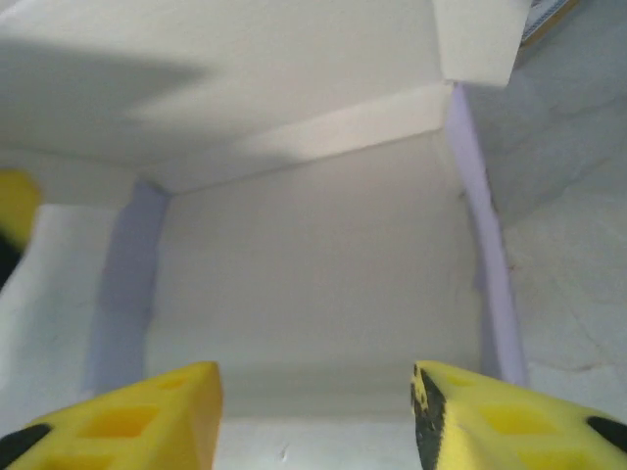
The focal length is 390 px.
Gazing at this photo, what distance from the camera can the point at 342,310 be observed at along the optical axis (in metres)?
0.216

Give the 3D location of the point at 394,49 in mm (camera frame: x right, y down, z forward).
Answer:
(32, -71, 145)

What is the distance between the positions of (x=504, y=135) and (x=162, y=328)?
237mm

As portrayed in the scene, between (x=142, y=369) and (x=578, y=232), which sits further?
(x=142, y=369)

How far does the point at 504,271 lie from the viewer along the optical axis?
19.2 centimetres

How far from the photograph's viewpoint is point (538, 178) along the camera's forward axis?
0.193m

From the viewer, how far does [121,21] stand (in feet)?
0.396

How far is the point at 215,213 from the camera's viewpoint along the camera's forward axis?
0.254m

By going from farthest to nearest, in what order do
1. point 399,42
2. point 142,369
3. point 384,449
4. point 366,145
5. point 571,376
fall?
point 142,369 → point 366,145 → point 384,449 → point 571,376 → point 399,42

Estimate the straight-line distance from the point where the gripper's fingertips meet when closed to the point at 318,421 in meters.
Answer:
0.136

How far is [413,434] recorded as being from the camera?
194 mm

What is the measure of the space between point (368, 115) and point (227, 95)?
0.235 ft

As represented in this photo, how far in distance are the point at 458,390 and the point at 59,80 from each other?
0.168m

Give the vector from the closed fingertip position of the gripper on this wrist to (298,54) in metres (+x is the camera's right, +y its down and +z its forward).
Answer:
(-0.005, -0.104, 0.052)

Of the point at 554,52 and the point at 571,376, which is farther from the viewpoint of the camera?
the point at 554,52

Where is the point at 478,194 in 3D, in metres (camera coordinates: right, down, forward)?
(0.089, -0.022, 0.202)

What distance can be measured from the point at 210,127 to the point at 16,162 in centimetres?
9.1

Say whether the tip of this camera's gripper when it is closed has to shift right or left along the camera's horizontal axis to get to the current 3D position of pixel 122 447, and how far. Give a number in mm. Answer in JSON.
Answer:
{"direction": "left", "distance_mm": 30}

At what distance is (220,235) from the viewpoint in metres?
0.250

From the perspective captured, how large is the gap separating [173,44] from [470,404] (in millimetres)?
139

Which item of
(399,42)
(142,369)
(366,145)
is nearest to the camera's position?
(399,42)

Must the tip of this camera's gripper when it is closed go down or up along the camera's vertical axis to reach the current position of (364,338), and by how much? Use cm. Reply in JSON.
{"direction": "down", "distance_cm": 2.1}

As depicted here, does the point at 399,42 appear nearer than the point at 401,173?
Yes

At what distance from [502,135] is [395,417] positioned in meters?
0.158

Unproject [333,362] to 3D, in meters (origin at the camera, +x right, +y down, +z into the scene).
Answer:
(0.014, 0.070, 0.214)

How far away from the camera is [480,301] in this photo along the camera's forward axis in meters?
0.194

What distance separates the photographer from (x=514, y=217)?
194 mm
